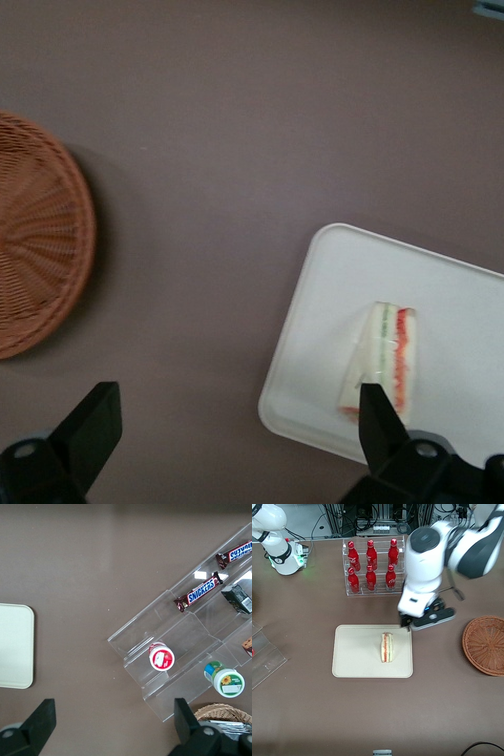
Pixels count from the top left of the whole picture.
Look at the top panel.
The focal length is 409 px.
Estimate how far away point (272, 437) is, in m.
0.498
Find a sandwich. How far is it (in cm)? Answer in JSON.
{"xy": [388, 358], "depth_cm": 48.3}
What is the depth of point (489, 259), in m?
0.487
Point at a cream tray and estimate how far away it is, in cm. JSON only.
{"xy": [502, 336], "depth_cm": 48.1}
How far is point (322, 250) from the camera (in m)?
0.496
